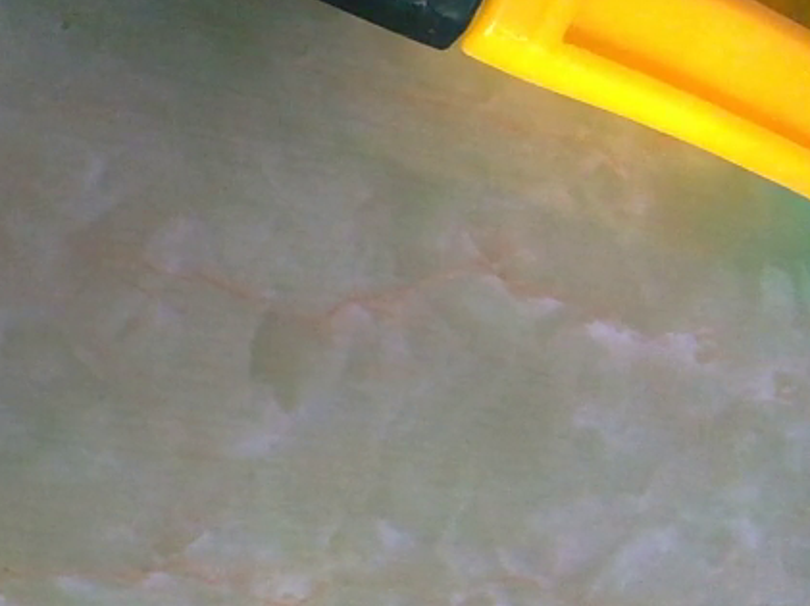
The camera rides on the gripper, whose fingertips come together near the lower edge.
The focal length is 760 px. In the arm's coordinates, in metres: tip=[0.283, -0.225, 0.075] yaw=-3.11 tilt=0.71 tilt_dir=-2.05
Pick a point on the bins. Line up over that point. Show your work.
Bins: pixel (705, 37)
Spot straight below the gripper: (248, 537)
Gap right in the image ≈ 0.076 m
Gap up in the image ≈ 0.099 m
Image right, in the arm's axes = (cos(yaw), sin(yaw)) = (cos(-3.11), sin(-3.11)) = (-1.000, -0.032)
Image up, in the arm's axes = (-sin(yaw), cos(yaw)) = (0.032, -1.000)
Move = gap right * image right + gap up * image up = 0.076 * (-1.000, -0.032) + 0.099 * (0.032, -1.000) = (-0.073, -0.101) m
Target = tip + move = (0.283, -0.225) + (-0.073, -0.101) = (0.210, -0.326) m
Length of the move = sqrt((-0.073)^2 + (-0.101)^2) = 0.125 m
Lined up to begin with (within 0.02 m)? 0.125 >= 0.02, so no
